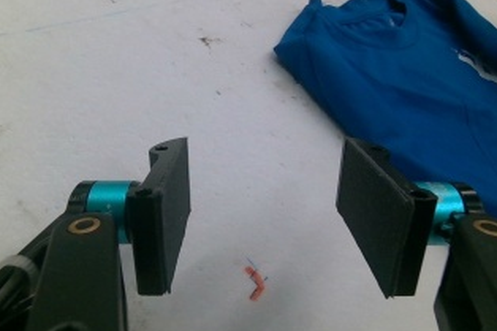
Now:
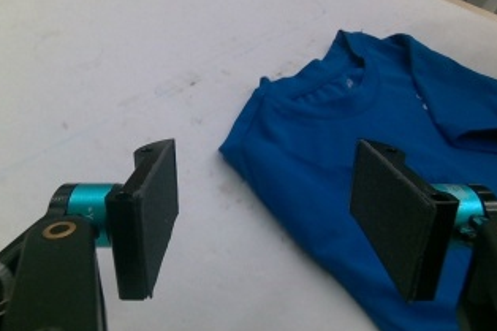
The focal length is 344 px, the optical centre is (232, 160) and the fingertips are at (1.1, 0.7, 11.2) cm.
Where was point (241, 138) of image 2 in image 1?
[294, 46]
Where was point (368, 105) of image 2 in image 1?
[409, 44]
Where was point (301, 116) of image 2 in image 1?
[350, 39]
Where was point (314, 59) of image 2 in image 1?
out of view
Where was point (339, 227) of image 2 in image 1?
[400, 129]
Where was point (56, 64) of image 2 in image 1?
out of view
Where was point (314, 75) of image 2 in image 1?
[358, 8]
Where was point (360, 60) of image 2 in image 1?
[400, 6]
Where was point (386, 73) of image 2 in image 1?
[424, 24]
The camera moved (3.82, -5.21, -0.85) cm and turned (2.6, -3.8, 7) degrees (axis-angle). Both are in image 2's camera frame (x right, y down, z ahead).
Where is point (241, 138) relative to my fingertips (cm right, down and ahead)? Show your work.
Same point in image 1: (294, 46)
Lens distortion: small
Without the rotation = (294, 46) rotated by (-2.6, 3.8, -7) degrees = (303, 54)
Parallax in y = 54 − 138 = -84 px
Pixels from centre = 54 − 160 = -106 px
Depth = (focal length × move down − pixels from centre × move ahead) ÷ parallax = (344 × (-5.21) − (-106) × (-0.85)) ÷ (-84) = (-1792.24 − 90.1) ÷ (-84) = -1882.34 ÷ (-84) = 22.4 cm
Right of the camera = (x − centre x) × depth ÷ focal length = (241 − 232) × 22.4 ÷ 344 = 0.6 cm
Down from the camera = (y − centre y) × depth ÷ focal length = (138 − 160) × 22.4 ÷ 344 = -1.4 cm
From the fingertips = (right, down, depth) − fingertips = (0.6, -1.4, 22.4) − (1.1, 0.7, 11.2) = (-0.5, -2.1, 11.2) cm
Between the fingers? no
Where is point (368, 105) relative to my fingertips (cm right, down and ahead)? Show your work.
Same point in image 1: (409, 44)
Lens distortion: small
Without the rotation = (409, 44) rotated by (-2.6, 3.8, -7) degrees = (421, 35)
Parallax in y = 35 − 105 = -70 px
Pixels from centre = 35 − 160 = -125 px
Depth = (focal length × move down − pixels from centre × move ahead) ÷ parallax = (344 × (-5.21) − (-125) × (-0.85)) ÷ (-70) = (-1792.24 − 106.25) ÷ (-70) = -1898.49 ÷ (-70) = 27.1 cm
Right of the camera = (x − centre x) × depth ÷ focal length = (368 − 232) × 27.1 ÷ 344 = 10.7 cm
Down from the camera = (y − centre y) × depth ÷ focal length = (105 − 160) × 27.1 ÷ 344 = -4.3 cm
From the fingertips = (right, down, depth) − fingertips = (10.7, -4.3, 27.1) − (1.1, 0.7, 11.2) = (9.6, -5.0, 15.9) cm
Between the fingers? no
